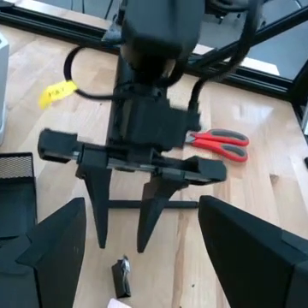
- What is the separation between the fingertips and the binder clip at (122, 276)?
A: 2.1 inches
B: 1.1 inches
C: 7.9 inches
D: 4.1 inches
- C
